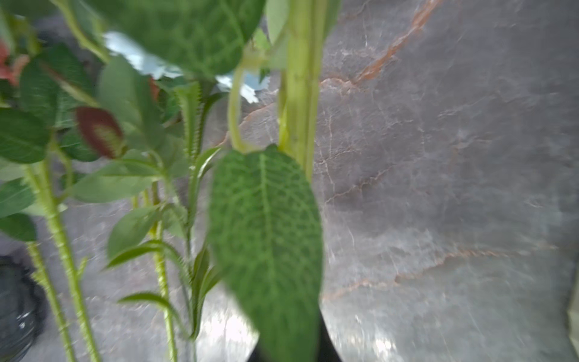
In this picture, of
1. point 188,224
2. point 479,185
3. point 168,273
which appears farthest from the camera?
point 168,273

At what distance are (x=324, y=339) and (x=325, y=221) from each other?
0.073 m

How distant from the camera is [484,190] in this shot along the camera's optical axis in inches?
4.36

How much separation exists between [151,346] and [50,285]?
0.115m

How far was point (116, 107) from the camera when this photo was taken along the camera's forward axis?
0.105 metres

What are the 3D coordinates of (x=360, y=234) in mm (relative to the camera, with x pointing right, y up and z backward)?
(44, -33, -125)

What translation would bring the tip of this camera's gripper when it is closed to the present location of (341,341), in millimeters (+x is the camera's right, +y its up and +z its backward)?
(32, -47, -34)

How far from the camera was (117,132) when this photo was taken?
102 mm

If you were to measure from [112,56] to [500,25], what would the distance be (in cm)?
20.1

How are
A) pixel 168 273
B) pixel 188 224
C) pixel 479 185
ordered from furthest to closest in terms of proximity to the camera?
1. pixel 168 273
2. pixel 188 224
3. pixel 479 185

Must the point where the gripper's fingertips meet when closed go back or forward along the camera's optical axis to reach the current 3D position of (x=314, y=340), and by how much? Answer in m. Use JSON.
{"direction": "back", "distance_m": 0.047}

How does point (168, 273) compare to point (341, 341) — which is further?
point (168, 273)

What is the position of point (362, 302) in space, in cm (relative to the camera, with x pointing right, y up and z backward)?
(4.5, -7.2, -12.6)

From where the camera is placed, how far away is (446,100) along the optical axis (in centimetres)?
11.4

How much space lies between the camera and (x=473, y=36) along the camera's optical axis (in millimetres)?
110

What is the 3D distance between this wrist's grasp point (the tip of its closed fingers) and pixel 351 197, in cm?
6.2

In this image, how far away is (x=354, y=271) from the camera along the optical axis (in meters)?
0.126

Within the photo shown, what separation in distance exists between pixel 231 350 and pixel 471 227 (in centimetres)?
17.2

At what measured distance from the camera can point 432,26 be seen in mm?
115

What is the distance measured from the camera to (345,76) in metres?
0.125

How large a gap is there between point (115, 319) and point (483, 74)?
30.6cm

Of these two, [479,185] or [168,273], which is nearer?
[479,185]

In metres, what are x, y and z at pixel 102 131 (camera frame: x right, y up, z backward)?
(-0.088, 0.020, -0.095)

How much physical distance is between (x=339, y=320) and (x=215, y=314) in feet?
0.291

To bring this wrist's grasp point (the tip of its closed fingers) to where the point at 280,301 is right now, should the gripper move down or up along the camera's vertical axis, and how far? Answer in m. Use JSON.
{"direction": "up", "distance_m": 0.023}

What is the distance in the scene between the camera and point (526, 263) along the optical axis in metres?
0.107
